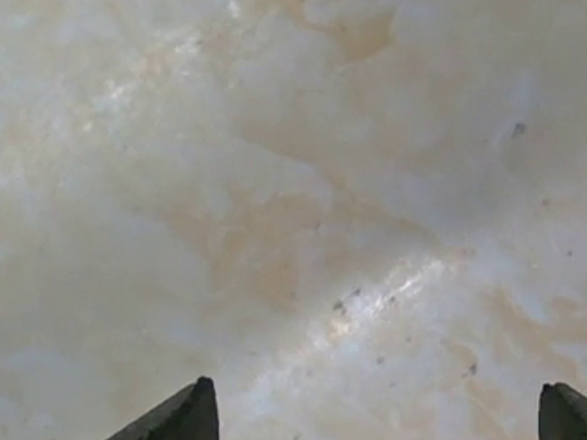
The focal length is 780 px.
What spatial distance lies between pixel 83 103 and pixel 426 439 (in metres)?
0.162

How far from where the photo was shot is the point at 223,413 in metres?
0.278

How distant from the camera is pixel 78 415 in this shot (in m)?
0.284

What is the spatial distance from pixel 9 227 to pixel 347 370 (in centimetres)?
12.3

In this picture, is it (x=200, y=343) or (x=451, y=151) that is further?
(x=200, y=343)

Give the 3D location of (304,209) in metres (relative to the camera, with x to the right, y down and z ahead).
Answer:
(0.004, -0.003, 0.260)

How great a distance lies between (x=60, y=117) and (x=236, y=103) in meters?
0.056

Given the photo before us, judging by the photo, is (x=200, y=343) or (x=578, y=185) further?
(x=200, y=343)

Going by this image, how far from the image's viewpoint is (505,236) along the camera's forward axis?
0.833 ft

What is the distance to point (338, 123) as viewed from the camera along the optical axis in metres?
0.253

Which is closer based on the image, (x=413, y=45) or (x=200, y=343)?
(x=413, y=45)

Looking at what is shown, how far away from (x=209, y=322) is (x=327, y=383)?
46mm

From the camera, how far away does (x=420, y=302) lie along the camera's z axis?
0.262 metres

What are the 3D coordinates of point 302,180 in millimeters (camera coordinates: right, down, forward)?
(4, -13, 258)

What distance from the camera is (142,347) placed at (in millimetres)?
276

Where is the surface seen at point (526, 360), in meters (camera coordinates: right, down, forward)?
(0.082, 0.049, 0.262)

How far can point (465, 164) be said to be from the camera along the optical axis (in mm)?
251

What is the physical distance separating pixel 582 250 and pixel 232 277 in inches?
4.67

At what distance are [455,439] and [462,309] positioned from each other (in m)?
0.050

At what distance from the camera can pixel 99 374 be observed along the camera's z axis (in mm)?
280

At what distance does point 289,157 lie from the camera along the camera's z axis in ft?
0.843
